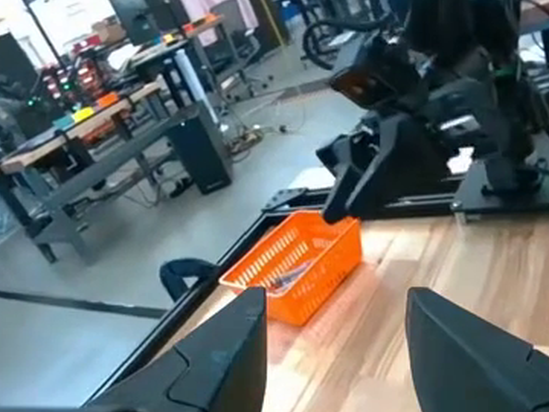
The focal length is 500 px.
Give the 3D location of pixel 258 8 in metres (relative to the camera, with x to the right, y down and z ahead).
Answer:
(-0.174, -2.255, 5.754)

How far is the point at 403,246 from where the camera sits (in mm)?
587

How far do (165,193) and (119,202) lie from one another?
648 millimetres

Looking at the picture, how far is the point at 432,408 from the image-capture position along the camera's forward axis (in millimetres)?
86

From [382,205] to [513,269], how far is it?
0.205m

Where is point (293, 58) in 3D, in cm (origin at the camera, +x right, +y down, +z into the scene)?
(25.4, -188.5, 642.5)

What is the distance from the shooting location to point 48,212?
358.9cm

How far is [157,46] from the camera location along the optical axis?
445.3cm

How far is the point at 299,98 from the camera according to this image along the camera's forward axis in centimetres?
521.5

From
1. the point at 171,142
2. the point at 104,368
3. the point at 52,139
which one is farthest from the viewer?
the point at 171,142

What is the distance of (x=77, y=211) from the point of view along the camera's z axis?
4.223m

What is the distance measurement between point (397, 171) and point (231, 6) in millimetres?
5685

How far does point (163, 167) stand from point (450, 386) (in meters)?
4.651

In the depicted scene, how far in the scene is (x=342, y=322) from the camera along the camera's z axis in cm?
51.4

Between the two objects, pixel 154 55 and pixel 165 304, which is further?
pixel 154 55

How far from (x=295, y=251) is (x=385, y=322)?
19.6 centimetres

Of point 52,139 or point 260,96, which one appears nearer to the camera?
point 52,139

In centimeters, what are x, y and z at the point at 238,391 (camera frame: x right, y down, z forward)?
(-0.5, 2.6, 7.0)

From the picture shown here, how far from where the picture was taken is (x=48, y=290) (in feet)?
11.516

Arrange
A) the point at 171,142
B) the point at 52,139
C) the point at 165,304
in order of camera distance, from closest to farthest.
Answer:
1. the point at 165,304
2. the point at 52,139
3. the point at 171,142

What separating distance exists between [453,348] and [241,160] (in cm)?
427.1

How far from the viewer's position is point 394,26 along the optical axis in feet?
1.310

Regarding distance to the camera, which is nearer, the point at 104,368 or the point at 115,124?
the point at 104,368
